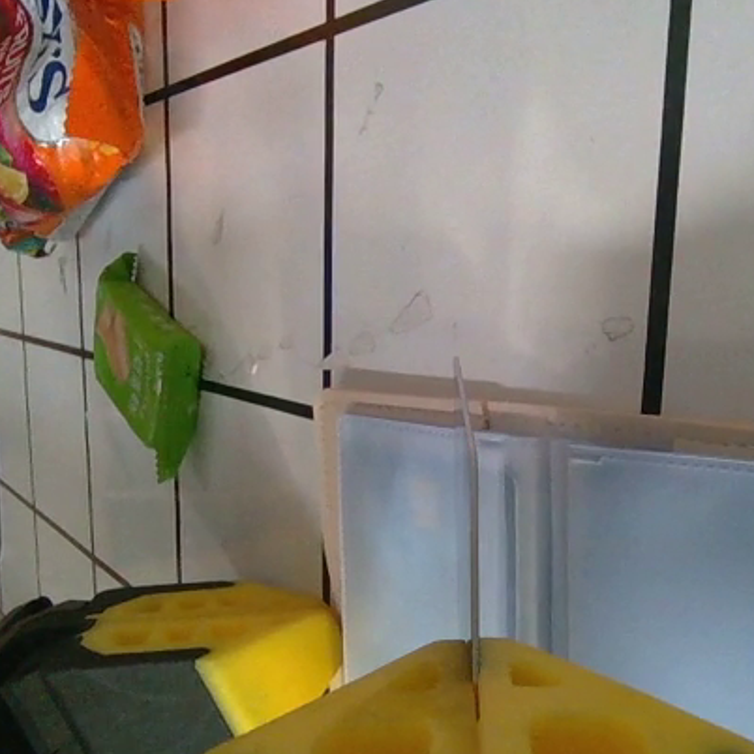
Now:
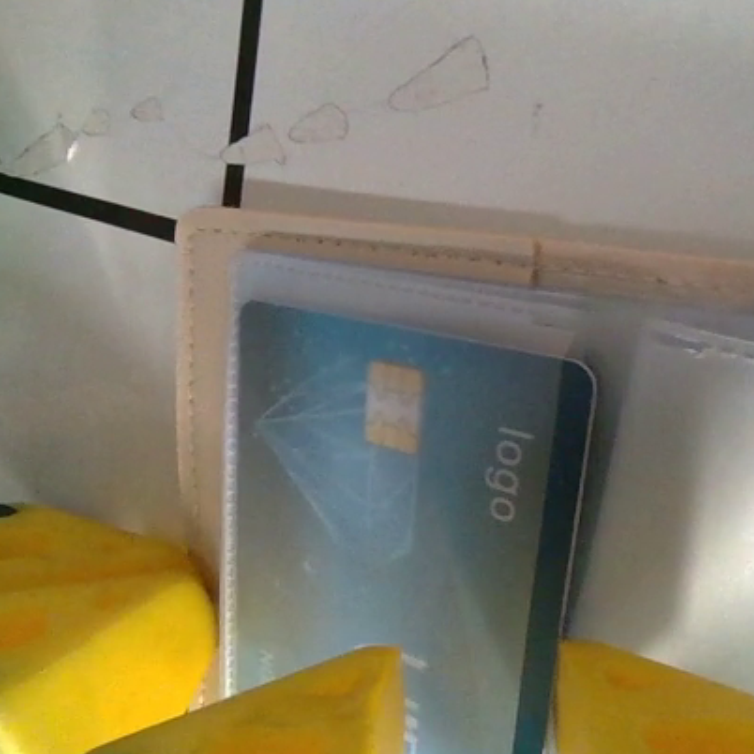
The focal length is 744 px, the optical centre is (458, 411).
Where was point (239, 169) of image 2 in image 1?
[328, 373]
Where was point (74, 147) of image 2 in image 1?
[255, 366]
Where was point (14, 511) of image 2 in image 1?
[233, 584]
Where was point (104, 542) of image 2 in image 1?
[277, 602]
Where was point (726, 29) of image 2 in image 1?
[527, 276]
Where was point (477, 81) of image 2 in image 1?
[427, 314]
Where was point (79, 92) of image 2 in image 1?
[256, 336]
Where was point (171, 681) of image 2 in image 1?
[304, 681]
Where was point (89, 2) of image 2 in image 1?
[257, 287]
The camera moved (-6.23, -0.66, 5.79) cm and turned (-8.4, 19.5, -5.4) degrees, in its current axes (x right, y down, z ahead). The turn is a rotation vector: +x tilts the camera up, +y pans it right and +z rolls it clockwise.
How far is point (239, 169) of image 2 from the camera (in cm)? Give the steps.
In image 1: (328, 373)
Lens distortion: small
Corrected for the turn = (328, 373) rotated by (8.4, -19.5, 5.4) degrees = (43, 221)
Disparity in x = 43 - 239 = -196 px
Pixels from centre = 43 - 458 = -415 px
Depth = (focal length * move right - pixels from centre * move ahead) / disparity = (744 * (-6.23) - (-415) * 5.79) / (-196) = (-4635.12 - (-2402.85)) / (-196) = -2232.27 / (-196) = 11.4 cm
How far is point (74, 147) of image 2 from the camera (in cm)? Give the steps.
In image 1: (255, 366)
Lens distortion: small
Corrected for the turn = (255, 366) rotated by (8.4, -19.5, 5.4) degrees = (-56, 199)
Disparity in x = -56 - 74 = -130 px
Pixels from centre = -56 - 458 = -514 px
Depth = (focal length * move right - pixels from centre * move ahead) / disparity = (744 * (-6.23) - (-514) * 5.79) / (-130) = (-4635.12 - (-2976.06)) / (-130) = -1659.06 / (-130) = 12.8 cm
